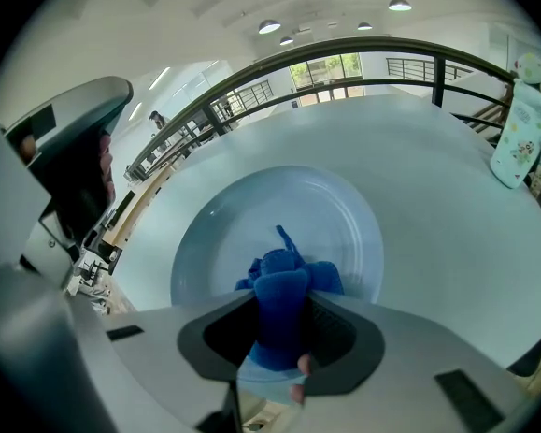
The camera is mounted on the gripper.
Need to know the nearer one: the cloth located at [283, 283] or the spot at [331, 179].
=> The cloth located at [283, 283]
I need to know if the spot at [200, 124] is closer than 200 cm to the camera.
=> No
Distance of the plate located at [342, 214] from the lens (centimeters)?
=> 14.7 cm
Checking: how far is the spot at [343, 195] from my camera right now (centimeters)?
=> 14.7 cm
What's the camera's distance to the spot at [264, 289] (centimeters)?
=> 8.8 cm
